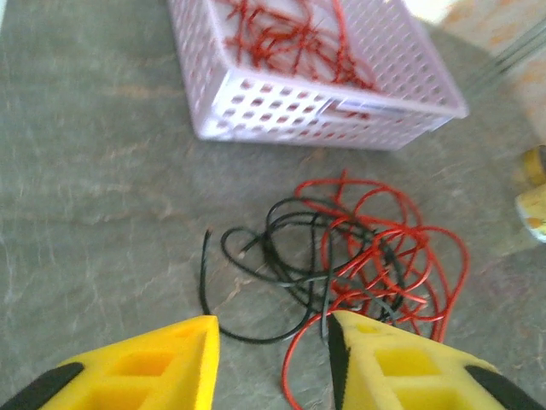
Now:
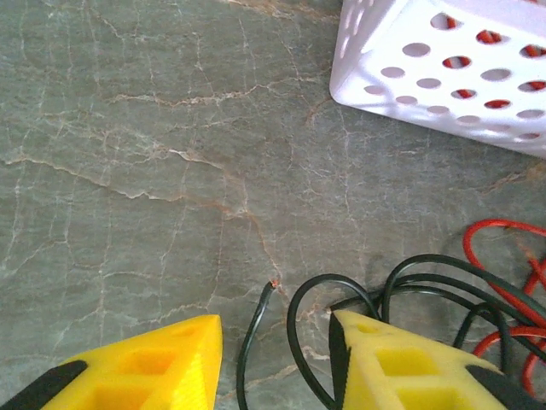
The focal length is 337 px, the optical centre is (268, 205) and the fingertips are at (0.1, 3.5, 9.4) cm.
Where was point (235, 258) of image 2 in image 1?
[175, 240]
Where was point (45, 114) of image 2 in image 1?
[6, 184]
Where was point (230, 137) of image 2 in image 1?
[145, 170]
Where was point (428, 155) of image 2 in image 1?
[261, 157]
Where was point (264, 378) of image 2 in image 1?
[219, 305]
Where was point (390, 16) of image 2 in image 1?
[222, 86]
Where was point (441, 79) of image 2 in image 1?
[253, 111]
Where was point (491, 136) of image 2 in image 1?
[287, 138]
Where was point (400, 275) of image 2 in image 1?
[272, 220]
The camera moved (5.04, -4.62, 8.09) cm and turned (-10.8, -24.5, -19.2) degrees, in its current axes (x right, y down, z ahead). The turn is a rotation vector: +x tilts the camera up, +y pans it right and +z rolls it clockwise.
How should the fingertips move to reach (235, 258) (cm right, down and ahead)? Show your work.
Same point in image 1: (175, 240)
Lens distortion: small
Without the rotation = (175, 240) rotated by (10.8, 24.5, 19.2) degrees = (324, 169)
Parallax in x = 324 - 235 = 89 px
Pixels from centre = 324 - 268 = 56 px
Depth = (focal length · move right - pixels from centre · move ahead) / parallax = (337 · 5.04 - 56 · 8.09) / 89 = (1698.48 - 453.04) / 89 = 1245.44 / 89 = 14.0 cm
Right of the camera = (x - centre x) · depth / focal length = (235 - 268) · 14.0 / 337 = -1.4 cm
Down from the camera = (y - centre y) · depth / focal length = (258 - 205) · 14.0 / 337 = 2.2 cm
From the fingertips = (right, down, depth) - fingertips = (-1.4, 2.2, 14.0) - (0.1, 3.5, 9.4) = (-1.5, -1.3, 4.6) cm
Between the fingers? no
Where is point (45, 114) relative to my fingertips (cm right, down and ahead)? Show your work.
Same point in image 1: (6, 184)
Lens distortion: small
Without the rotation = (6, 184) rotated by (10.8, 24.5, 19.2) degrees = (206, 77)
Parallax in x = 206 - 45 = 161 px
Pixels from centre = 206 - 268 = -62 px
Depth = (focal length · move right - pixels from centre · move ahead) / parallax = (337 · 5.04 - (-62) · 8.09) / 161 = (1698.48 - (-501.58)) / 161 = 2200.06 / 161 = 13.7 cm
Right of the camera = (x - centre x) · depth / focal length = (45 - 268) · 13.7 / 337 = -9.1 cm
Down from the camera = (y - centre y) · depth / focal length = (114 - 205) · 13.7 / 337 = -3.7 cm
From the fingertips = (right, down, depth) - fingertips = (-9.1, -3.7, 13.7) - (0.1, 3.5, 9.4) = (-9.2, -7.2, 4.3) cm
Between the fingers? no
